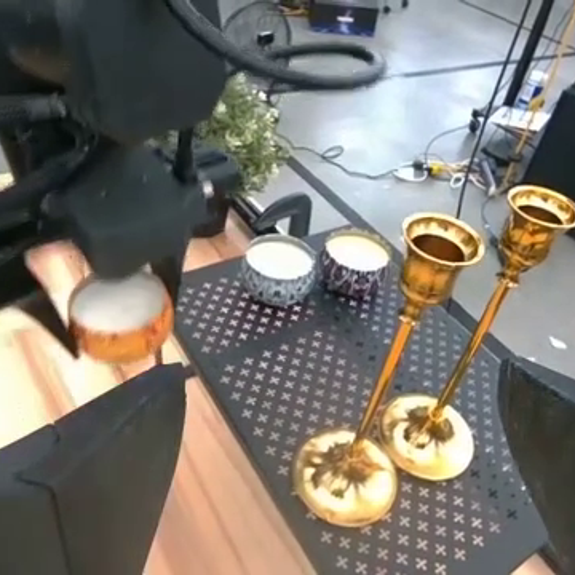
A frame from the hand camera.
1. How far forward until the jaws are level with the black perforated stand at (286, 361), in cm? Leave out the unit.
25.7
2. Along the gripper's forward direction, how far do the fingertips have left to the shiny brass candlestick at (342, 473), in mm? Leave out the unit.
168
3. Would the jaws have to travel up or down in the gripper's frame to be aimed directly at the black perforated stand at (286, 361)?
down
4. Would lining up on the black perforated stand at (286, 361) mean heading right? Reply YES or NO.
NO
